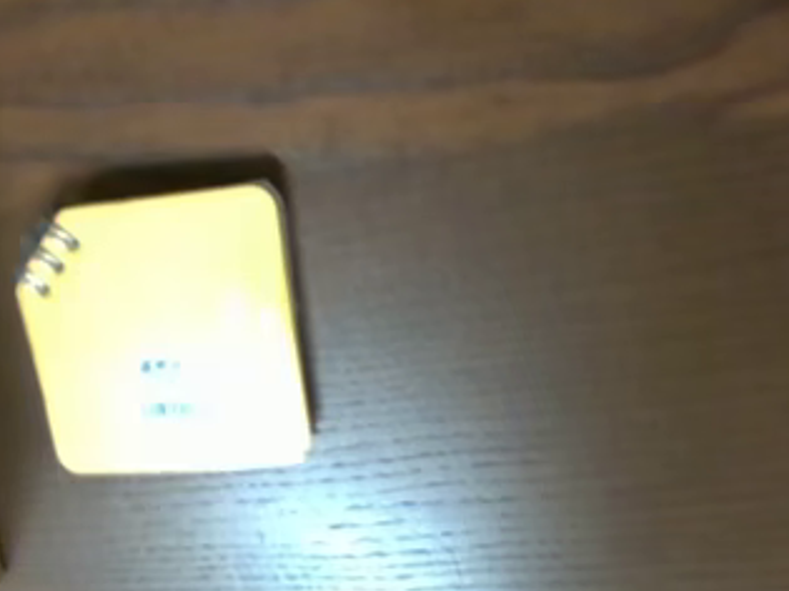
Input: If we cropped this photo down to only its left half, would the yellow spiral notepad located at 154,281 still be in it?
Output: yes
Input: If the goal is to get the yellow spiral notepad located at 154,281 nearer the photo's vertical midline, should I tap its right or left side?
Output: left
